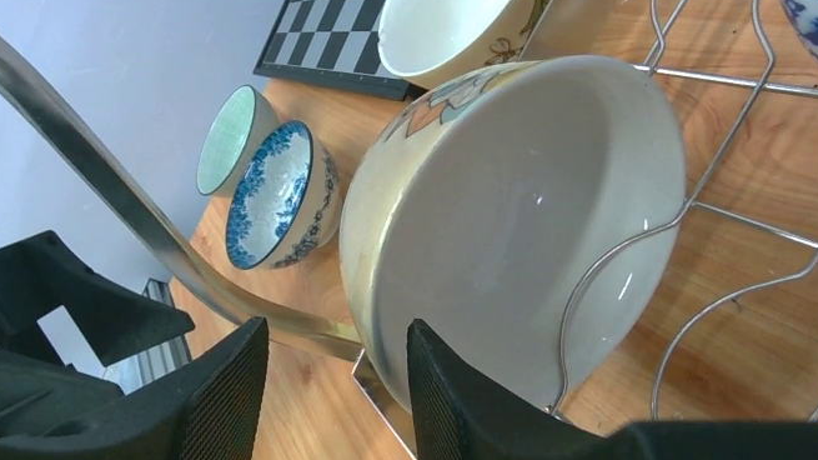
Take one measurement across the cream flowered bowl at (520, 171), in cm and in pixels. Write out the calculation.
True size ≈ 10.0 cm
Edge pixels: (387, 386), (604, 57)
Size in pixels = √((604 − 387)² + (386 − 57)²) = 394 px
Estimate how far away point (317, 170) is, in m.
0.363
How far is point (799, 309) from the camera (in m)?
0.178
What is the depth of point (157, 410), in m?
0.082
